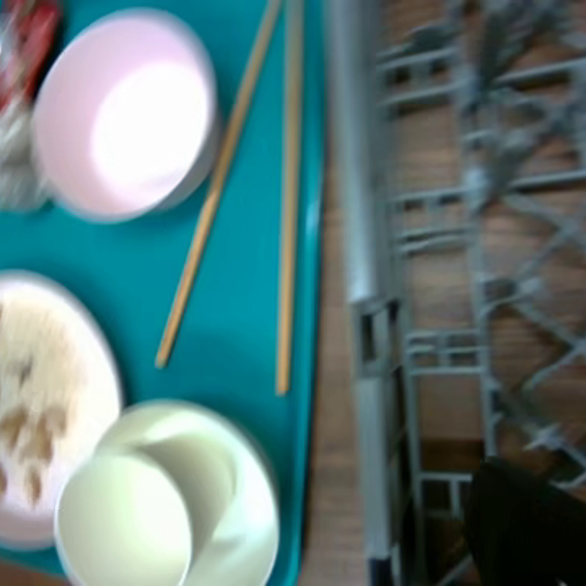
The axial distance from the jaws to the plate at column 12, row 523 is 198 mm.
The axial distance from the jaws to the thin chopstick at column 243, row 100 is 267 mm.
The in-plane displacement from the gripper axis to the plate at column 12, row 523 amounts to 146 mm to the left and 234 mm down.
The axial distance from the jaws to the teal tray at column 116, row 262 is 260 mm.
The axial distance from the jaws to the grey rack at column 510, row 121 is 198 mm.
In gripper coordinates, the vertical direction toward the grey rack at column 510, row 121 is up.
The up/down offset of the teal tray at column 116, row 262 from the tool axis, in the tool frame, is 60 mm down.
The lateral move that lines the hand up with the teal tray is 68 mm to the left.
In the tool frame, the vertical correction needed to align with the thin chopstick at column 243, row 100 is 44 mm up.
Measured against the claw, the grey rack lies right.
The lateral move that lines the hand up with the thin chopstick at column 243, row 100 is 15 mm to the right.
